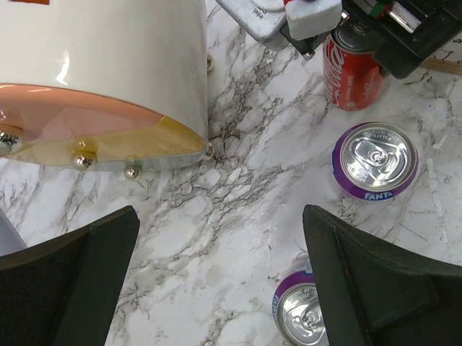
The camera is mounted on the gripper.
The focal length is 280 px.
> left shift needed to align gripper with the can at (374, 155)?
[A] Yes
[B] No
B
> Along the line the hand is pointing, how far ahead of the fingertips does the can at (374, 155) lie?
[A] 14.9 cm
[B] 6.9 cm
B
